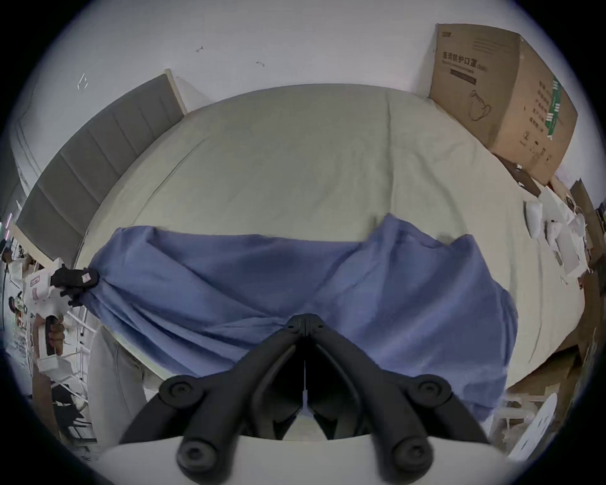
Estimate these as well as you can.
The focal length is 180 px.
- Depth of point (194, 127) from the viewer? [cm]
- around 53.4 cm
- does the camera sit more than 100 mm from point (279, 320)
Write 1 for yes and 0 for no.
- 1
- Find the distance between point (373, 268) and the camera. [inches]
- around 6.7 in
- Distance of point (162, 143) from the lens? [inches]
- around 21.2 in
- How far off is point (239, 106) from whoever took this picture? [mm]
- around 569 mm
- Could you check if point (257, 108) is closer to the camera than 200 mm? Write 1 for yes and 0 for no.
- 0
